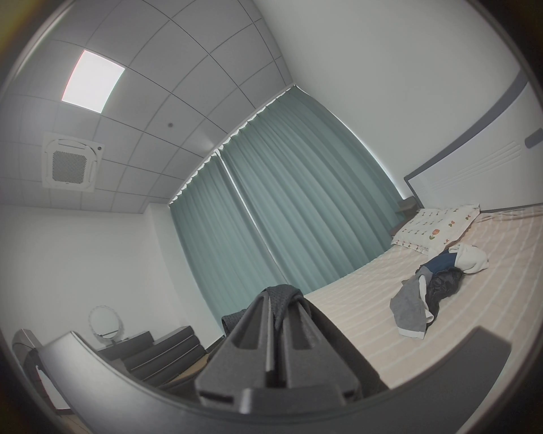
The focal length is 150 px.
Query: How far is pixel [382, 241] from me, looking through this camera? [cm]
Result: about 139 centimetres
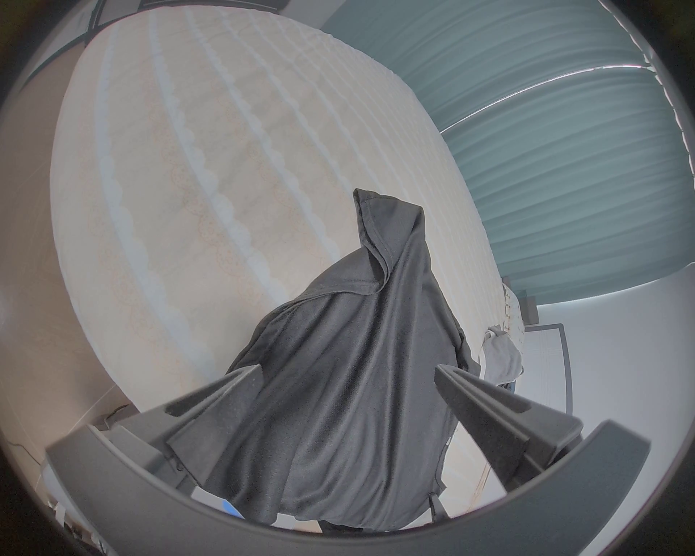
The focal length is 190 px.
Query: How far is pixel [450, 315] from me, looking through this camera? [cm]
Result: about 33 centimetres
